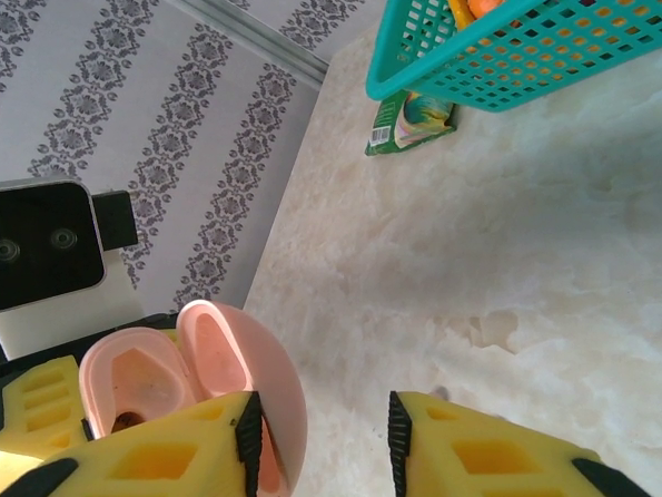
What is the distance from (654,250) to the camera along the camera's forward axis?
8.76 inches

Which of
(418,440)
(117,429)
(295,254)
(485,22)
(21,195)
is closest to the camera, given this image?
(418,440)

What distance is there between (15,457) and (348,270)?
1.294 ft

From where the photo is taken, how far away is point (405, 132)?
0.438m

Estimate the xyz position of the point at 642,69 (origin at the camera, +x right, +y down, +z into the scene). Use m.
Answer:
(0.187, -0.107, 0.263)

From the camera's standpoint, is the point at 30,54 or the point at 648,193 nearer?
the point at 648,193

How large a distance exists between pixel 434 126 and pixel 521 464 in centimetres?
37.1

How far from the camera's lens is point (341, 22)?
70.6cm

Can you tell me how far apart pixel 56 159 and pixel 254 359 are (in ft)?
2.336

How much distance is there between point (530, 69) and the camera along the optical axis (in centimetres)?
28.4

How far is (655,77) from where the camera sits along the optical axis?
254 millimetres

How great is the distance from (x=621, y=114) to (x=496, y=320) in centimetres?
14.7

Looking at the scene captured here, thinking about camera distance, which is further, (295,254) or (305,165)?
(305,165)

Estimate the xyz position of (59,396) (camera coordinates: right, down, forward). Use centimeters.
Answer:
(-7.6, 4.1, 12.0)

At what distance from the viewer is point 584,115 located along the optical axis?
28.7 cm

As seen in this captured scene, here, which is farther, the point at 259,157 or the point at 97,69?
the point at 259,157

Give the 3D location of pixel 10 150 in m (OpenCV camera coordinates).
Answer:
(-0.474, -0.144, 0.632)

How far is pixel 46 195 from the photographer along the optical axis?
149 millimetres

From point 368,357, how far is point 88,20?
0.678 metres

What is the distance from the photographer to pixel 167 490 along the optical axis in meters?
0.057

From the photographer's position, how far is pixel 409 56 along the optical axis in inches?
13.71

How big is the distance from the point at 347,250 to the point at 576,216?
26.7 cm

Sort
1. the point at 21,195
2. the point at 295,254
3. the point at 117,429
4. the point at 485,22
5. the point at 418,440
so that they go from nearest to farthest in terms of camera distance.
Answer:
the point at 418,440, the point at 117,429, the point at 21,195, the point at 485,22, the point at 295,254
